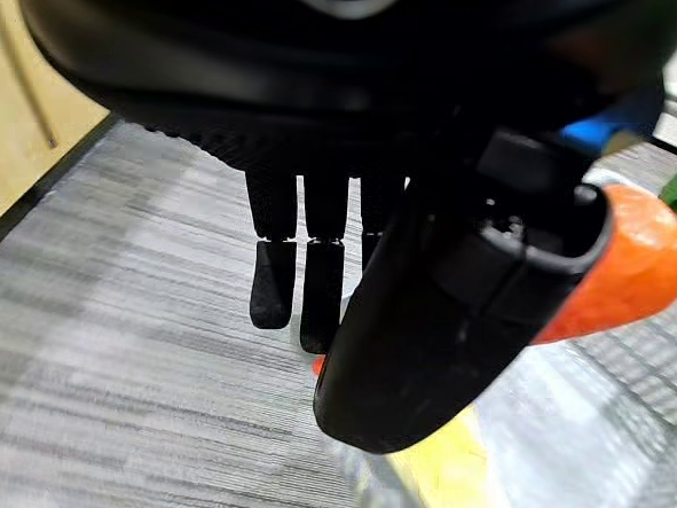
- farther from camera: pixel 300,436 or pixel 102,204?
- pixel 102,204
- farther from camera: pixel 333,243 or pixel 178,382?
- pixel 178,382
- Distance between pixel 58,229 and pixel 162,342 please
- 327 millimetres
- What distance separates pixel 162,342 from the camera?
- 660 millimetres
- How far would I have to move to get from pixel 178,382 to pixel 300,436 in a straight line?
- 236 millimetres
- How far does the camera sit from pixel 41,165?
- 702 millimetres
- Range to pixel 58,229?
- 743 millimetres
